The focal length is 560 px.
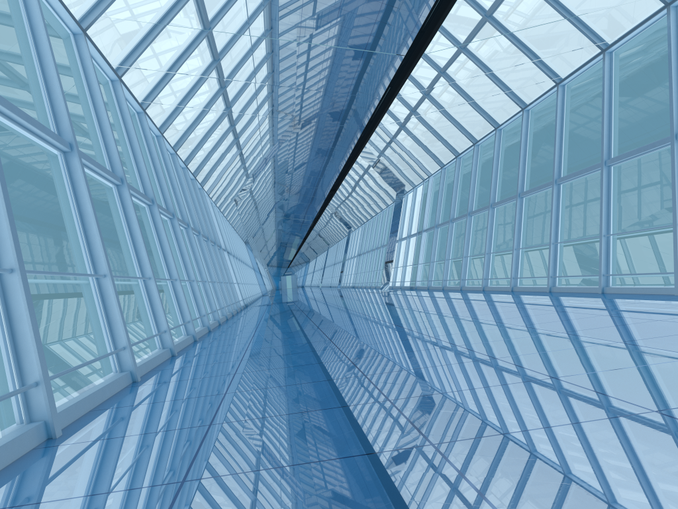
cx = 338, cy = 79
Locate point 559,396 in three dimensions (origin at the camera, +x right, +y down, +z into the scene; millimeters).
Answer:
(1141, 1637, 2897)

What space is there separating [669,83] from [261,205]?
1849cm

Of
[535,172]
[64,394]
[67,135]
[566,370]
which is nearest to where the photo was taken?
[566,370]

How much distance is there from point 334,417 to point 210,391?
1600 mm

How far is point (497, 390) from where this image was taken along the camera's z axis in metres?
3.20

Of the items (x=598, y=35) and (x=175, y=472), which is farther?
(x=598, y=35)

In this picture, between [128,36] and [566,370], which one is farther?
[128,36]

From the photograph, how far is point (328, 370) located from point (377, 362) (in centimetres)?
44

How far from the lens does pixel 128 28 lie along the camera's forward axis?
26.1 ft

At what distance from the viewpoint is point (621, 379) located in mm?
3135

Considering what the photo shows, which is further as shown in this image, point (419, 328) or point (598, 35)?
point (598, 35)

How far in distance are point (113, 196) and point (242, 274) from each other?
6051 mm

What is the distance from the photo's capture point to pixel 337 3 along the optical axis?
6693 mm

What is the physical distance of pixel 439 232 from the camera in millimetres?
36720

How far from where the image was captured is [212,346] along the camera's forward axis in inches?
296

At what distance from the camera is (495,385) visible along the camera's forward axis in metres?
3.32

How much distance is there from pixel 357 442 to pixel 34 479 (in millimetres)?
1412

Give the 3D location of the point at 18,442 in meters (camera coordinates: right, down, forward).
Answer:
(-1.64, 1.85, 2.87)

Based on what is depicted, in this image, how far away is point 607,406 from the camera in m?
2.62

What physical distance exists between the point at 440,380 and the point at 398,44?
465 centimetres

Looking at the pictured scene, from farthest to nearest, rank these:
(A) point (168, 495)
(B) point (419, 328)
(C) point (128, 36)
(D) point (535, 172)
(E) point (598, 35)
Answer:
(D) point (535, 172), (E) point (598, 35), (C) point (128, 36), (B) point (419, 328), (A) point (168, 495)

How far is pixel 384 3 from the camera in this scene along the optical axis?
21.6 ft

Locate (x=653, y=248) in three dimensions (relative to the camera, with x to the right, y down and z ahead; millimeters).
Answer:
(20026, 10734, 35732)
